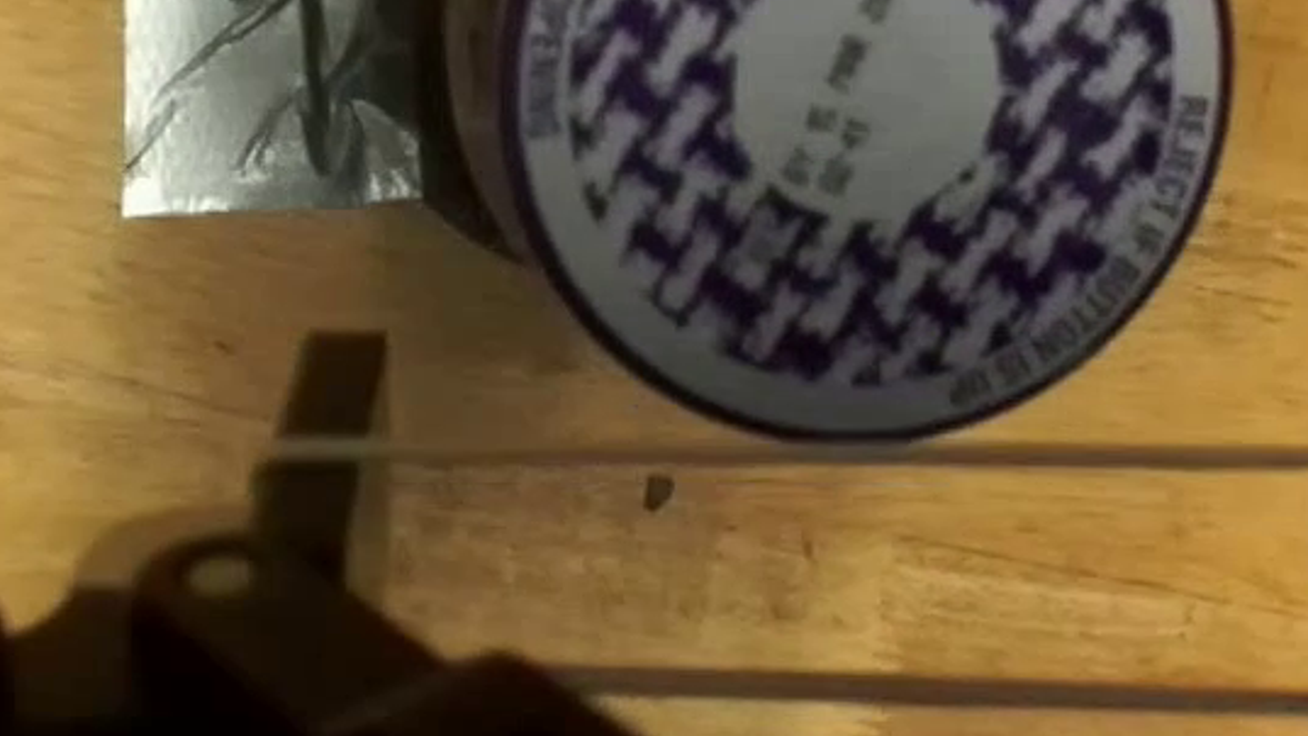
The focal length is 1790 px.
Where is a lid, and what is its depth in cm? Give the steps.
Location: (863, 20)
Endpoints: (505, 73), (1226, 73)
Apparent size = 1226 − 505 = 721 px
Actual size ≈ 6.3 cm
Depth = focal length × actual size / apparent size = 1790 × 6.3 / 721 = 15.6 cm
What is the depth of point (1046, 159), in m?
0.158
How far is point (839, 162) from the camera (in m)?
0.158
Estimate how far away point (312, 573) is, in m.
0.117
